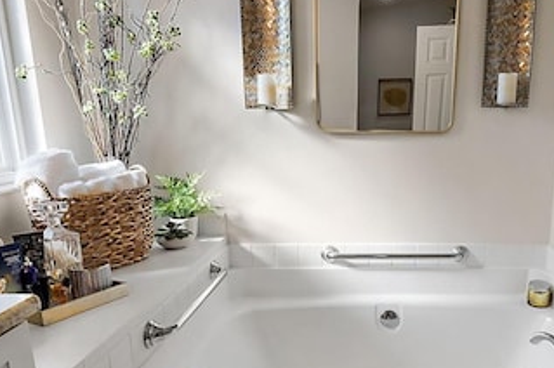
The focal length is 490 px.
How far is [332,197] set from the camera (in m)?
2.12

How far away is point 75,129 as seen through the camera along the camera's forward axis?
6.98 ft

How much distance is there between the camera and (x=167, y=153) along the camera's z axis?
2215mm

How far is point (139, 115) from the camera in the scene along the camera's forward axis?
2.03 meters

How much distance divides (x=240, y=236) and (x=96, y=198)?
2.30 feet

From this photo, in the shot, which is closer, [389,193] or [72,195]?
[72,195]

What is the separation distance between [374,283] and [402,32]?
1.05 m

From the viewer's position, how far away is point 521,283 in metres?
2.00

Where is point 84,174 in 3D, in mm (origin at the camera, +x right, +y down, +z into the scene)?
(-595, -19, 1722)

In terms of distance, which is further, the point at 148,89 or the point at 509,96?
the point at 148,89

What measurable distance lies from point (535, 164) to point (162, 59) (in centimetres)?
160

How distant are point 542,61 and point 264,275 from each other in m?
1.46

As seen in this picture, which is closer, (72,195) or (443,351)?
(72,195)

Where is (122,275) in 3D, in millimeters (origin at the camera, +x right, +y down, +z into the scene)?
(-496, 312, 1730)

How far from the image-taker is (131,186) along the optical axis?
5.80 ft

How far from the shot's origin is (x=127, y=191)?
176cm

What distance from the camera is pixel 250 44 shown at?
2061 millimetres

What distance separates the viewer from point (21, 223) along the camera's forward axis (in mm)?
1804

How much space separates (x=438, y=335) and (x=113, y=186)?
1381 millimetres

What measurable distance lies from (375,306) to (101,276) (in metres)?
1.10

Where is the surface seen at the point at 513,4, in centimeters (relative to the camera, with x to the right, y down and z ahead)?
(92, -69, 186)
